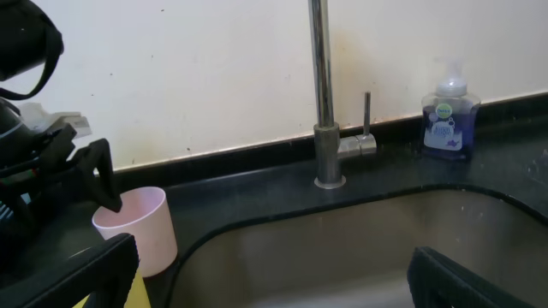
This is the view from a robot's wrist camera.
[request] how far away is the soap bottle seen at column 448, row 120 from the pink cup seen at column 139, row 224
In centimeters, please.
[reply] 48.2
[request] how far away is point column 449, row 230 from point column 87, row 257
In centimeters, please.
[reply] 45.8
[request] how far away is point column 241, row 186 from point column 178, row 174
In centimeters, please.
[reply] 12.8
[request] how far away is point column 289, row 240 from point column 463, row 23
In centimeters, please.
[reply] 47.8
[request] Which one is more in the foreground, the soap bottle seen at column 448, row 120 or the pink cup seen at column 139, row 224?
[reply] pink cup
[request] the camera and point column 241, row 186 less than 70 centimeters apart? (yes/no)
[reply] Yes
